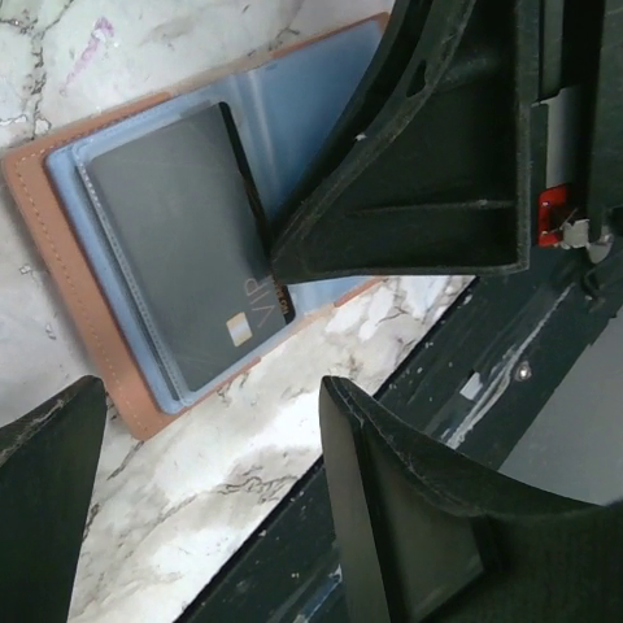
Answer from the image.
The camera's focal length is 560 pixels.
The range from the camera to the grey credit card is 180 millimetres.
